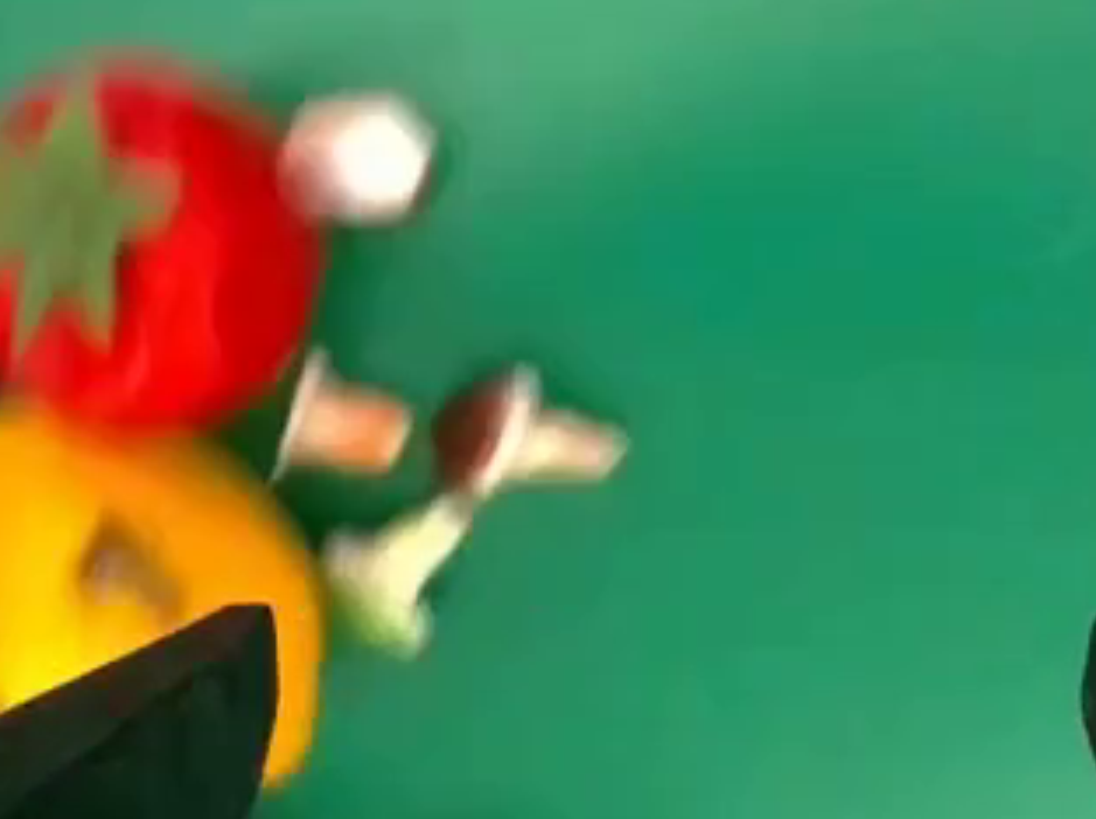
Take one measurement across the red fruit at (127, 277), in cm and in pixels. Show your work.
Real size ≈ 6.8 cm
Endpoints: (91, 422), (178, 76)
Size in the image = √((178 − 91)² + (422 − 76)²) = 357 px
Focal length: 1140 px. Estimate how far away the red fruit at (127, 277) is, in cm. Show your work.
Depth = focal length × real size / size in the image = 1140 × 6.8 / 357 = 21.7 cm
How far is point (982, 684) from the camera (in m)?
0.259
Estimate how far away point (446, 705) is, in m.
0.286
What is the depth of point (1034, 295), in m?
0.230
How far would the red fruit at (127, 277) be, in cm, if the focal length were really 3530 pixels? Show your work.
Depth = focal length × real size / size in the image = 3530 × 6.8 / 357 = 67.2 cm
